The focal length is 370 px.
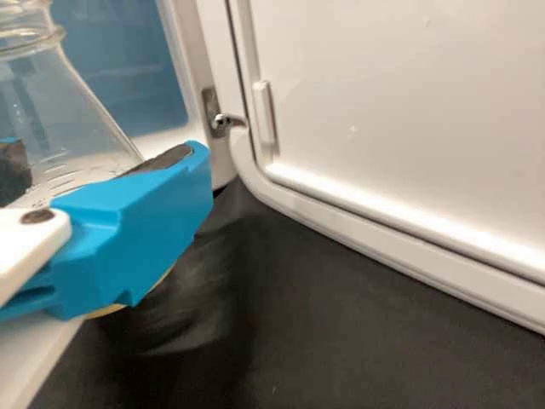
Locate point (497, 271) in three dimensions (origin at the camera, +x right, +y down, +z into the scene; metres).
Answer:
(0.089, 0.026, 0.145)

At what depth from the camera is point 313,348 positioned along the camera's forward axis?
15.8 cm

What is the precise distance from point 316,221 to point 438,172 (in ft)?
0.259

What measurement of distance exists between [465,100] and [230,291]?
13.5 cm

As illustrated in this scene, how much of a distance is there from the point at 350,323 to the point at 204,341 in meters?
0.066

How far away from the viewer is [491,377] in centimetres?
13.7

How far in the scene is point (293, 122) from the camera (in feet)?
0.642

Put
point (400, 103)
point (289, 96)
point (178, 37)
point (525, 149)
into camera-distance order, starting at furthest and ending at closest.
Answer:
point (178, 37)
point (289, 96)
point (400, 103)
point (525, 149)

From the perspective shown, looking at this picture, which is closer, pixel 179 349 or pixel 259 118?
pixel 179 349

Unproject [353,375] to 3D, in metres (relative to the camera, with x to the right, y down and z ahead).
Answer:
(0.033, 0.066, 0.146)

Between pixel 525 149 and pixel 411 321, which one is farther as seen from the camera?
pixel 411 321

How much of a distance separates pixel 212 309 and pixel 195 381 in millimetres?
37

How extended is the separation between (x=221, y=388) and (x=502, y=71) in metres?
0.152

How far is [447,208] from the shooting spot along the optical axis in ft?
0.502

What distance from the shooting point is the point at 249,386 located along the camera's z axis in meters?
0.149

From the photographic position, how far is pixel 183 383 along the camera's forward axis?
0.155 metres

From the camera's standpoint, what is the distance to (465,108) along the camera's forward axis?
0.130 metres

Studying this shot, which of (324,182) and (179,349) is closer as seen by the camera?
(179,349)

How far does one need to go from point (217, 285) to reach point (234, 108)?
0.339ft

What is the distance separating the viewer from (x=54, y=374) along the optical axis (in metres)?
0.168

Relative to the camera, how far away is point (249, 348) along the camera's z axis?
0.163 metres

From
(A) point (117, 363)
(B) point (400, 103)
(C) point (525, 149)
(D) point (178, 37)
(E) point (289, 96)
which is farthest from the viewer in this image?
(D) point (178, 37)

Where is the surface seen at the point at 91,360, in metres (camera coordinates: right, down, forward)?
(-0.081, 0.071, 0.171)
